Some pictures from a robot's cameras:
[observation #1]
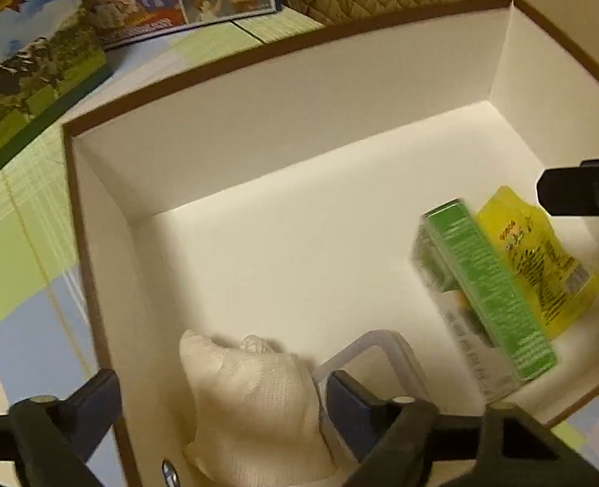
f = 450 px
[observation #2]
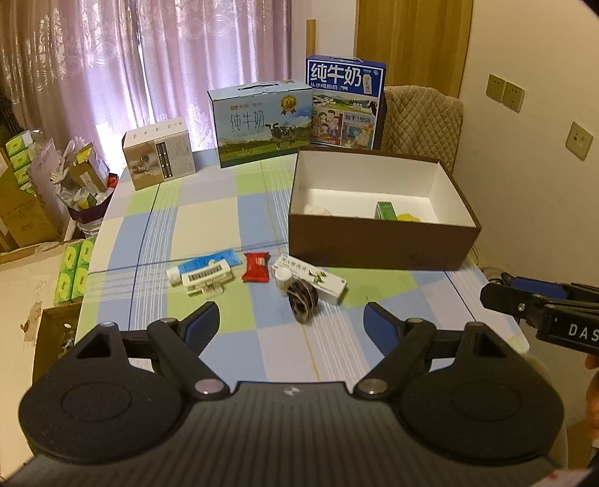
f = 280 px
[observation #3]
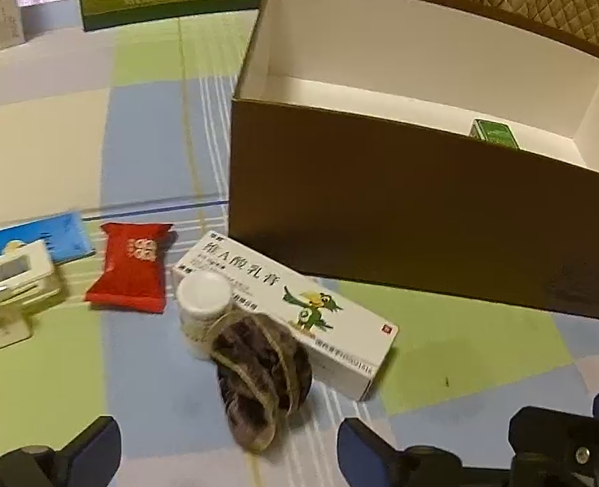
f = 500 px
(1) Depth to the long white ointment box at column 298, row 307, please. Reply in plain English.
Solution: Its depth is about 265 mm.
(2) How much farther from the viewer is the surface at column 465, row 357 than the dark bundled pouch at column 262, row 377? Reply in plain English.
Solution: 79 mm behind.
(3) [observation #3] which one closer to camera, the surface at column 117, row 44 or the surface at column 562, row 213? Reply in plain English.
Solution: The surface at column 562, row 213, it seems.
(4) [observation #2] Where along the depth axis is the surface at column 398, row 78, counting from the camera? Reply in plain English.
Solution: The surface at column 398, row 78 sits about 803 mm away.
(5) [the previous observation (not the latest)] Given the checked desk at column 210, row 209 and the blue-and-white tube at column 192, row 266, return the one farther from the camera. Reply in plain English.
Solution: The more distant is the checked desk.
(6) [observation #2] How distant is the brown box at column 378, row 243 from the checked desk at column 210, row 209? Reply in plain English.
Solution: roughly 381 mm
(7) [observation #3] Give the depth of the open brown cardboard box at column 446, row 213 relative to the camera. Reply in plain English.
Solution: Approximately 268 mm.
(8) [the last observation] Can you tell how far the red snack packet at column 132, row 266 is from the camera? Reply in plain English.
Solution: Close to 281 mm.
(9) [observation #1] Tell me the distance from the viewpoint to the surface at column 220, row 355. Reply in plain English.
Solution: I'd say 225 mm.
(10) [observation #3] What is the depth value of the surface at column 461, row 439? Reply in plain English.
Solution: Its depth is about 252 mm.
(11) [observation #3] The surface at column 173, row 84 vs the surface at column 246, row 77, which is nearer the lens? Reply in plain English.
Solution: The surface at column 246, row 77, by the look of it.
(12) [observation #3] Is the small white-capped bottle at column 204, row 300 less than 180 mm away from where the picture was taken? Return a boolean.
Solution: False
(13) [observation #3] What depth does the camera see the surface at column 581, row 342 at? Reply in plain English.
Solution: Looks like 310 mm.
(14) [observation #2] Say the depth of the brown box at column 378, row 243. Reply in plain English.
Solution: The depth is 454 mm.
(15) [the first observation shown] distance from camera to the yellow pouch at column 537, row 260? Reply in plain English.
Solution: It's roughly 281 mm from the lens.
